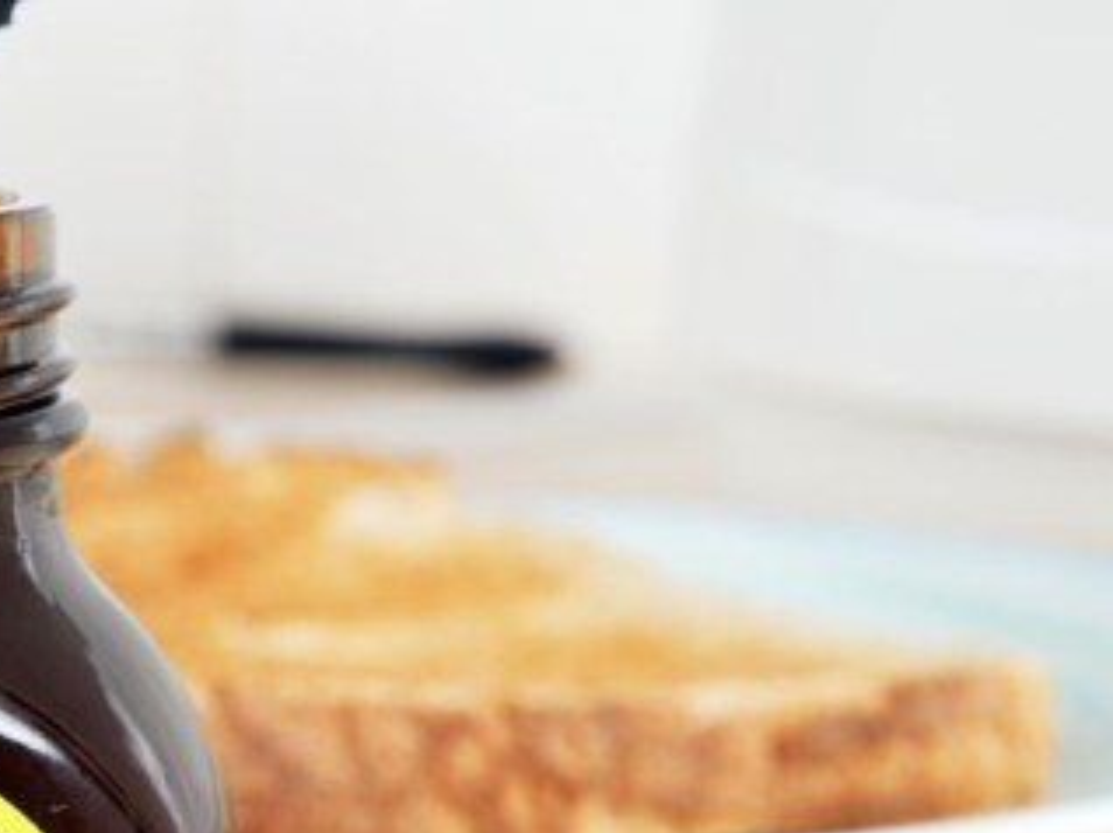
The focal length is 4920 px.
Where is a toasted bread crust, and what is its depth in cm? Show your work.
Position in the image: (516, 677)
Edge pixels: (89, 558), (1034, 789)
Size in pixels = √((1034 - 89)² + (789 - 558)²) = 973 px
Real size ≈ 8.4 cm
Depth = focal length · real size / size in pixels = 4920 · 8.4 / 973 = 42.5 cm
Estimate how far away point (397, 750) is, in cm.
41.2
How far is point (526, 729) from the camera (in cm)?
41.3
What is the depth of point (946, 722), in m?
0.424
